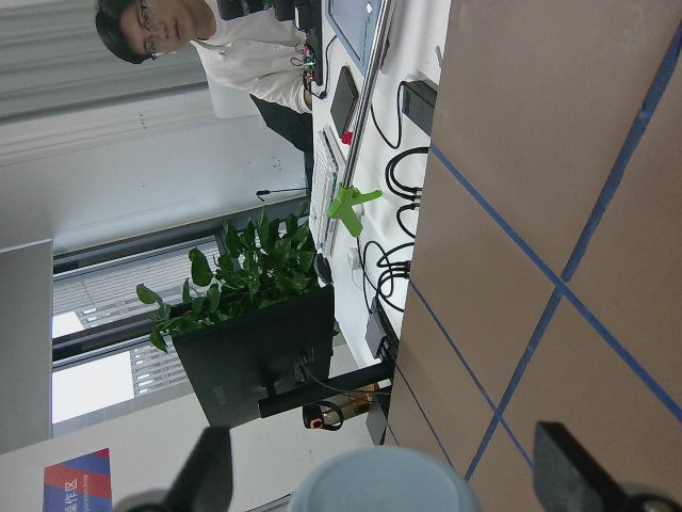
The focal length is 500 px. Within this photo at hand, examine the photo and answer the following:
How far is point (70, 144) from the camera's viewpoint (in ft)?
10.770

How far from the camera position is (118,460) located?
93.78 inches

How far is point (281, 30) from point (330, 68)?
17.22 inches

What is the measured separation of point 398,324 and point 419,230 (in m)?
0.433

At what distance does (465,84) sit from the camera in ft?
1.606

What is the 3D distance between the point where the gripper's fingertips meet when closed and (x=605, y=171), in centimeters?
29.2

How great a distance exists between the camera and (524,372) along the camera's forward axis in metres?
0.529

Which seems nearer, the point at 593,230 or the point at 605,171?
the point at 605,171

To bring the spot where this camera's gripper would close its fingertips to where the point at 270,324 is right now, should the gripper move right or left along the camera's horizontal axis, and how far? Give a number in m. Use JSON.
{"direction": "left", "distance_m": 0.153}

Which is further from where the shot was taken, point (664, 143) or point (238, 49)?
point (238, 49)

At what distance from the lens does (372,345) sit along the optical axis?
122.8 centimetres

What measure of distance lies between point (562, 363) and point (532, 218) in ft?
0.458

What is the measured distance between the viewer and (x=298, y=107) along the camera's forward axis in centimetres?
161.6

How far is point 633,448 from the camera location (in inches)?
15.96

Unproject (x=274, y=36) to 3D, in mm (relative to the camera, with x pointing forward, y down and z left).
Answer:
(1410, -624, 196)

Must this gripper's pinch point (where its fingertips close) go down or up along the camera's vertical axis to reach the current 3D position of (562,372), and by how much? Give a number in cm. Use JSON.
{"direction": "down", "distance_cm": 5.3}

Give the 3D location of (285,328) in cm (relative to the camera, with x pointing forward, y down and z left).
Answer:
(98.6, 14.3, 11.6)

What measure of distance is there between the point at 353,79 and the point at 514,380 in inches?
25.60

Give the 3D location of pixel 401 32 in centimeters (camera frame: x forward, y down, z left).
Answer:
(73.1, -32.9, -8.5)

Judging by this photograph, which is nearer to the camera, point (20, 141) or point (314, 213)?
point (314, 213)

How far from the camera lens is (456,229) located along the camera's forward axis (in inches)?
22.96

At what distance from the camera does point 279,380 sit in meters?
1.118

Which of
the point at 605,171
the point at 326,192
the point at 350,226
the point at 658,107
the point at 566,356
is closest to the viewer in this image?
the point at 658,107

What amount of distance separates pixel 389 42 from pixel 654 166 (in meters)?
0.547

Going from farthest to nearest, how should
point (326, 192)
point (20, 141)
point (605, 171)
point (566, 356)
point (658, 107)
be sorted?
point (20, 141) > point (326, 192) > point (566, 356) > point (605, 171) > point (658, 107)

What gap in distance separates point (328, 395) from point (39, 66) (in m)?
2.971

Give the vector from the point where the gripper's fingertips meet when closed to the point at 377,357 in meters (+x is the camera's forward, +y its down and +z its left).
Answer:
(1.067, 0.194, -0.074)
